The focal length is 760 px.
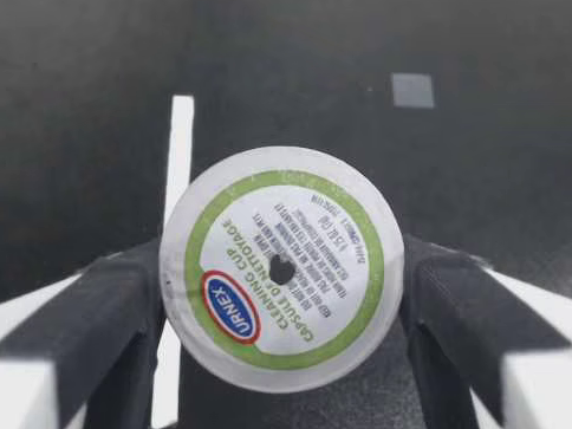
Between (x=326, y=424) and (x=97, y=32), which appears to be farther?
(x=97, y=32)

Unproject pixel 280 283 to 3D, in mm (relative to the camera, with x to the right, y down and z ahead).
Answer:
(-1, 11, 116)

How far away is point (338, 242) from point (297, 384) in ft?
0.075

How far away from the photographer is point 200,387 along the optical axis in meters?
0.278

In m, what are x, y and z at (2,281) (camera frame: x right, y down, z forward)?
(-0.108, 0.026, 0.288)

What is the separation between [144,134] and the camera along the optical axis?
321 millimetres

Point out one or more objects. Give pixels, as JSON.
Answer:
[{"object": "capsule", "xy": [281, 267]}]

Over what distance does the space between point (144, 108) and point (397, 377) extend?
0.155m

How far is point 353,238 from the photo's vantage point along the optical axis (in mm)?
117

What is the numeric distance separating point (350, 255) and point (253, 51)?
0.244 metres

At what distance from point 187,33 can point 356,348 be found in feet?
0.846

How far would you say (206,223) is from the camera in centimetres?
11.7

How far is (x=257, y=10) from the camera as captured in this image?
1.165 ft

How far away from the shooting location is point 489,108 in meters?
0.345

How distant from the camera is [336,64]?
0.346 metres

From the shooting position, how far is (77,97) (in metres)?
0.325

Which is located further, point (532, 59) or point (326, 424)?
point (532, 59)
